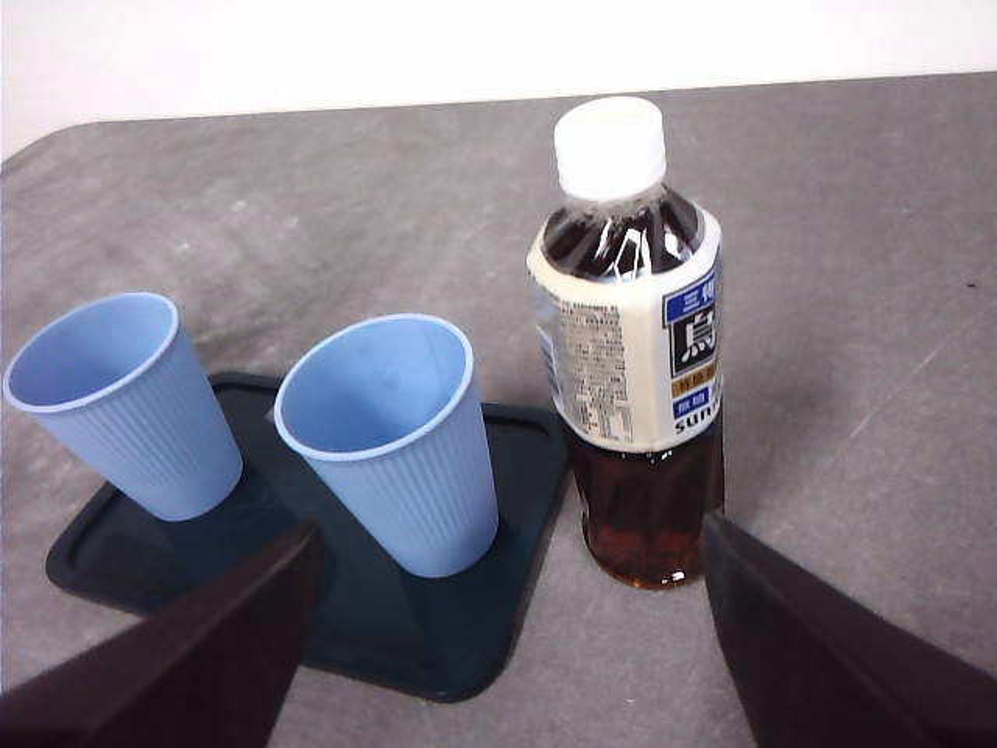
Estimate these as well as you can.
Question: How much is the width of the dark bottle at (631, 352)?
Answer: The dark bottle at (631, 352): about 57 mm.

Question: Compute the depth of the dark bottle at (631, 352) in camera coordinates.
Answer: I'd estimate 213 mm.

